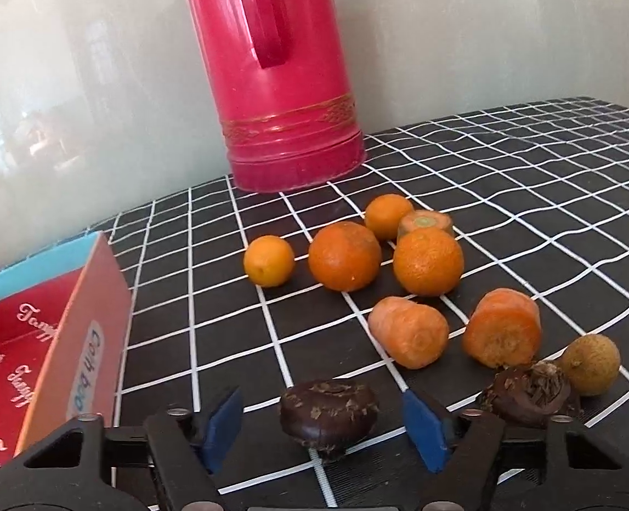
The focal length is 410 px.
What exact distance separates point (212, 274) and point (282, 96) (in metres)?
0.18

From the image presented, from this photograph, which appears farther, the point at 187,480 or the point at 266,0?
the point at 266,0

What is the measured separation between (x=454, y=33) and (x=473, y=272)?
0.45 meters

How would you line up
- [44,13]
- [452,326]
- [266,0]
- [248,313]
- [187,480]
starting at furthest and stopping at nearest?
1. [44,13]
2. [266,0]
3. [248,313]
4. [452,326]
5. [187,480]

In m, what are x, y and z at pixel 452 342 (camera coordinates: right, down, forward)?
(0.065, 0.040, 0.181)

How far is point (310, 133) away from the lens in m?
0.37

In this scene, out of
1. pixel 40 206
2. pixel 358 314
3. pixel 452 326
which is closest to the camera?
pixel 452 326

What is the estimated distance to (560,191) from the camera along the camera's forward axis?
292 millimetres

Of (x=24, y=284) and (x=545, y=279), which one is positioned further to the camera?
(x=24, y=284)

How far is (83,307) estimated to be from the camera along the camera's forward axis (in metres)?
0.18

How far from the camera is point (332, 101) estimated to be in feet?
1.22

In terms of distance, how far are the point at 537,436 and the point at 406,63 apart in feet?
1.74

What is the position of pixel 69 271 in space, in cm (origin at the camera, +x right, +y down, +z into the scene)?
(-17.1, 0.8, 25.1)

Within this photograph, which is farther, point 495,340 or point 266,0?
point 266,0

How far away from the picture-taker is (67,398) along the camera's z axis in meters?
0.14

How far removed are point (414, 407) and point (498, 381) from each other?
0.04m

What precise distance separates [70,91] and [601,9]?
2.928ft

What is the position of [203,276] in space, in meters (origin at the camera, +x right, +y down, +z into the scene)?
(-0.079, 0.014, 0.283)

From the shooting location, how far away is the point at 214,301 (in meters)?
0.25

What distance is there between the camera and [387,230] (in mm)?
257

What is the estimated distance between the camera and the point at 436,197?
31.7cm

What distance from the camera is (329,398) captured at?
0.13 meters

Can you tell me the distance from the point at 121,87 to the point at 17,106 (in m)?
0.14
